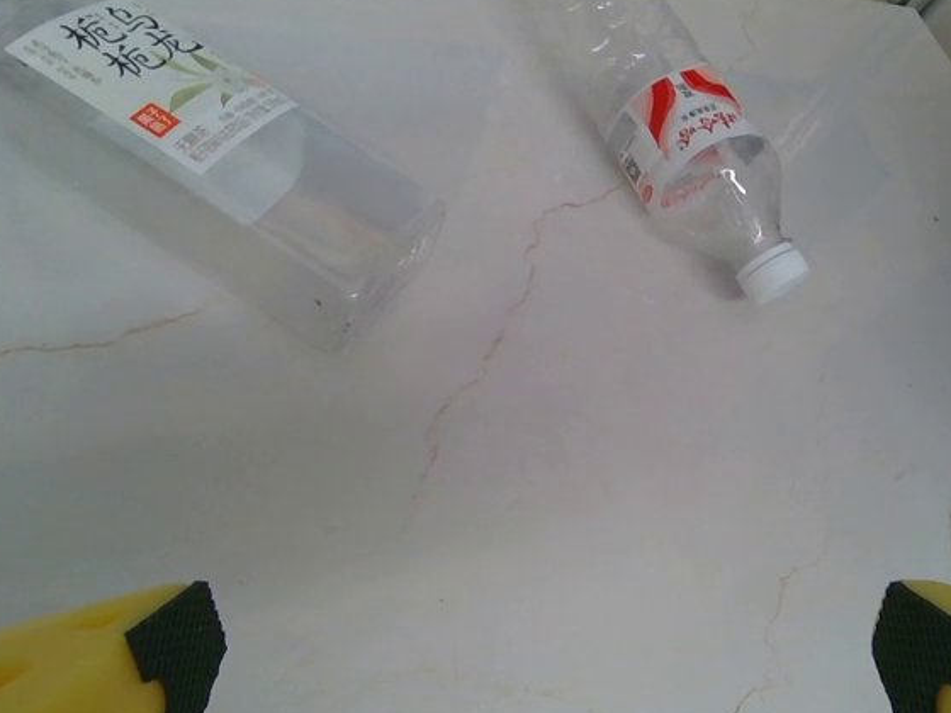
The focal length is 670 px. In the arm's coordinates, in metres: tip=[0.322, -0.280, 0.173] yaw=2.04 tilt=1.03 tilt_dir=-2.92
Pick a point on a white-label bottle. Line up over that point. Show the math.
White-label bottle: at (228, 148)
Going straight down, the gripper lands at: (374, 697)
Gap right in the image ≈ -0.079 m
Gap up in the image ≈ 0.170 m
Image right, in the arm's axes = (cos(yaw), sin(yaw)) = (cos(2.04), sin(2.04)) = (-0.452, 0.892)
Image up, in the arm's axes = (-sin(yaw), cos(yaw)) = (-0.892, -0.452)
Move = gap right * image right + gap up * image up = -0.079 * (-0.452, 0.892) + 0.170 * (-0.892, -0.452) = (-0.116, -0.147) m
Goal = tip + move = (0.322, -0.280) + (-0.116, -0.147) = (0.206, -0.427) m
Length of the move = sqrt((-0.116)^2 + (-0.147)^2) = 0.187 m
Already lined up (within 0.02 m)? 0.187 >= 0.02, so no
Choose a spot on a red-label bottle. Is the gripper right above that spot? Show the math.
Red-label bottle: at (695, 131)
Going straight down, the gripper lands at: (374, 697)
Gap right in the image ≈ 0.116 m
Gap up in the image ≈ 0.243 m
Image right, in the arm's axes = (cos(yaw), sin(yaw)) = (cos(2.04), sin(2.04)) = (-0.452, 0.892)
Image up, in the arm's axes = (-sin(yaw), cos(yaw)) = (-0.892, -0.452)
Move = gap right * image right + gap up * image up = 0.116 * (-0.452, 0.892) + 0.243 * (-0.892, -0.452) = (-0.269, -0.006) m
Goal = tip + move = (0.322, -0.280) + (-0.269, -0.006) = (0.053, -0.286) m
Length of the move = sqrt((-0.269)^2 + (-0.006)^2) = 0.269 m
Lined up (within 0.02 m)? 0.269 >= 0.02, so no
